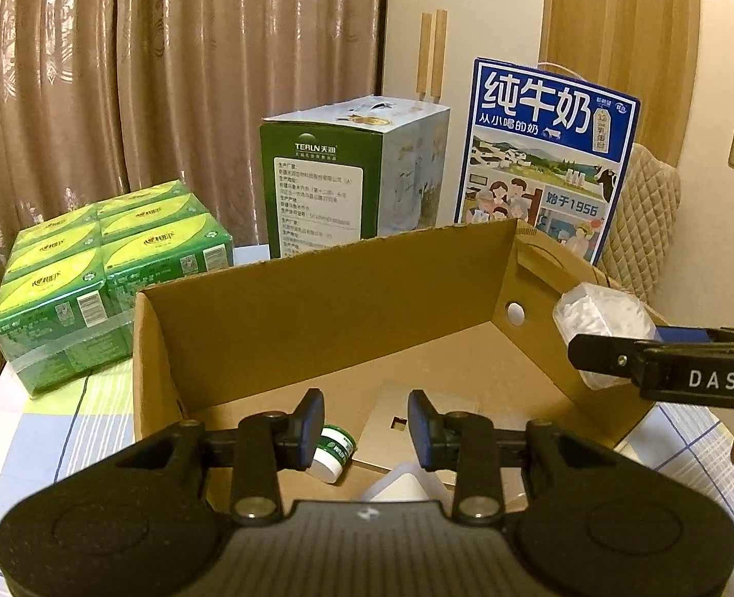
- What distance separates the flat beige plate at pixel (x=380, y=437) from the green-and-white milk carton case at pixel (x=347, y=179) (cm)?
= 21.9
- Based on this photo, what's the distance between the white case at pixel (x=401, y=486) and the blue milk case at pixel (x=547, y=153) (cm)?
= 43.6
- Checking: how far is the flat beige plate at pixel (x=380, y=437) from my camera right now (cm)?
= 28.5
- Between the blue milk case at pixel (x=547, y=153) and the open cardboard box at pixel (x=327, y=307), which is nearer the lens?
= open cardboard box
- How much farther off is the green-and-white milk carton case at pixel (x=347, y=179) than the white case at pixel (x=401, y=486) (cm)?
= 8.3
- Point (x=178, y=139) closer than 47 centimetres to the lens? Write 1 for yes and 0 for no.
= 0
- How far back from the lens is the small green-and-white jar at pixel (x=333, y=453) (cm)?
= 24.9
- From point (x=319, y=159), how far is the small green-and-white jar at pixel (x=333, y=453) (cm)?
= 24.5
